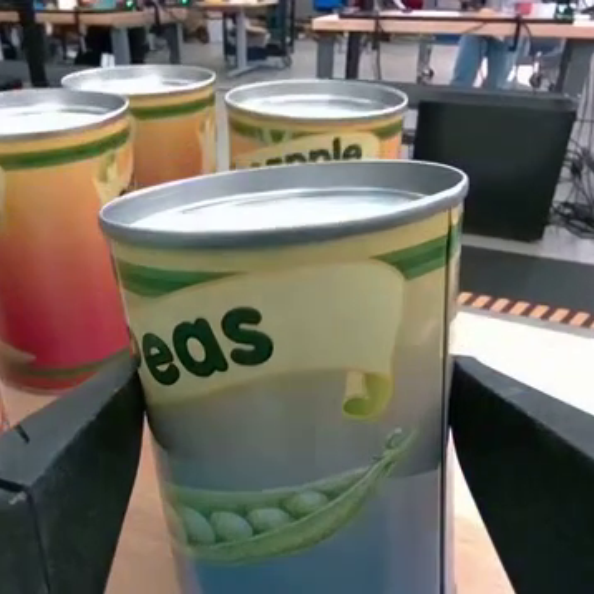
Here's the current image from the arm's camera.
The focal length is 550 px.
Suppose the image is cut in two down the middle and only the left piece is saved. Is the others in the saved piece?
yes
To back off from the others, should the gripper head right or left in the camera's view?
right
